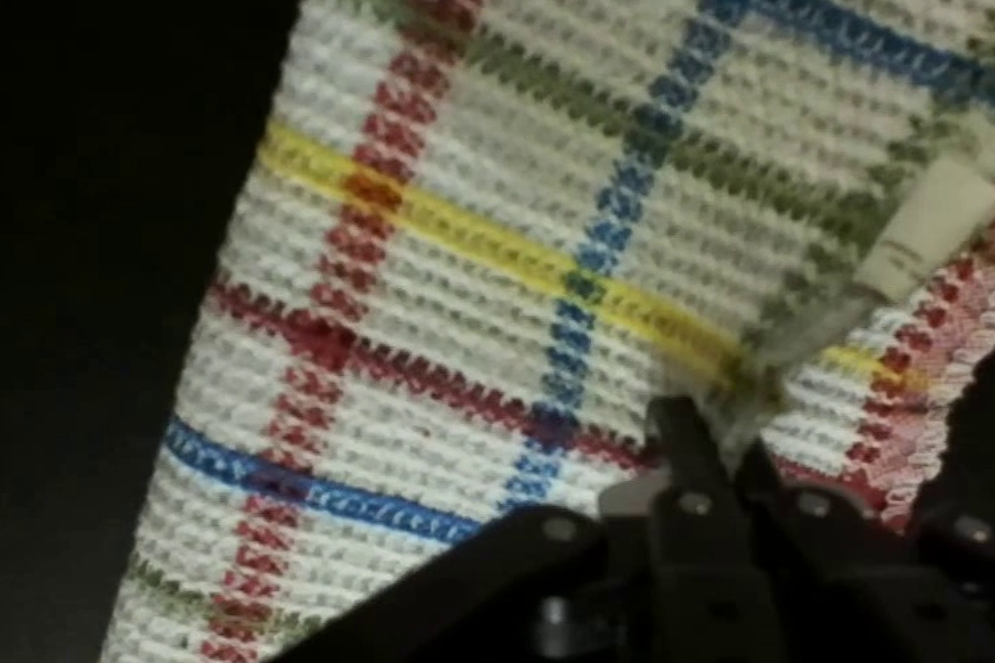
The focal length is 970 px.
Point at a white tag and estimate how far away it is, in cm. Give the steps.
Pixel: (951, 205)
Endpoints: (882, 293), (977, 172)
Size in the image = sqrt((977 - 882)**2 + (293 - 172)**2) = 154 px
True size ~ 2.7 cm
Depth = focal length * true size / size in the image = 970 * 2.7 / 154 = 17.0 cm
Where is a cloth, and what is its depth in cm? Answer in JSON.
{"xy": [626, 96], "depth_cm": 17.0}
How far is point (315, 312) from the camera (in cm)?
17.4
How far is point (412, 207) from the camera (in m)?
0.170
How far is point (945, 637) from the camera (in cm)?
9.4
